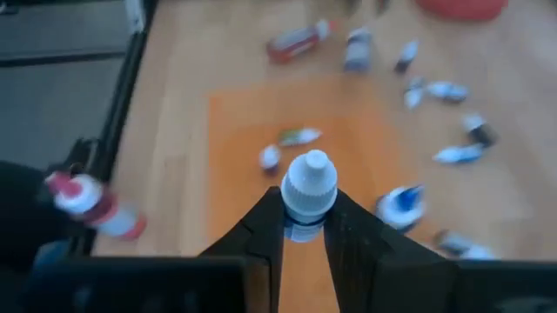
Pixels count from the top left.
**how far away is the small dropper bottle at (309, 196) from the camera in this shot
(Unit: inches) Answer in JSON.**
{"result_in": 3.4}

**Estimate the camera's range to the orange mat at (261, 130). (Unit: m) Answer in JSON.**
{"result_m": 0.371}

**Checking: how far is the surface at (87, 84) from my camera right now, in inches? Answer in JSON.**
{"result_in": 63.1}

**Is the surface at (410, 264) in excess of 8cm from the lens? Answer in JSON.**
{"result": false}

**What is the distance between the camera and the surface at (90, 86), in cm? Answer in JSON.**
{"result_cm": 159.3}

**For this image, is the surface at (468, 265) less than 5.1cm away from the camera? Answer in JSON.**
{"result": true}

